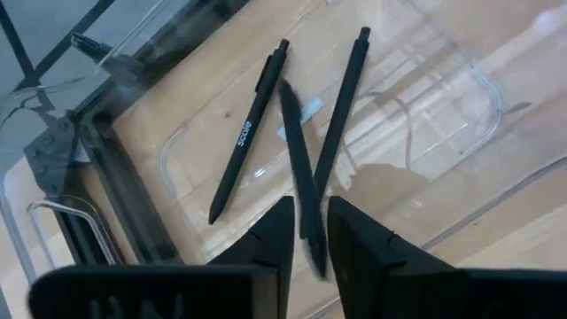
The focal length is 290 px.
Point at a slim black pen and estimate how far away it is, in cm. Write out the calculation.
Position in the image: (294, 137)
Endpoints: (282, 80), (320, 276)
Span in pixels = √((320 − 282)² + (276 − 80)²) = 200 px
Actual span ≈ 14.5 cm
Distance from the camera = focal length × actual span / span in pixels = 290 × 14.5 / 200 = 21.0 cm
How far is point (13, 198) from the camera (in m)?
0.271
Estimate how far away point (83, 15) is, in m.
1.483
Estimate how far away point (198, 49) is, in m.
0.241
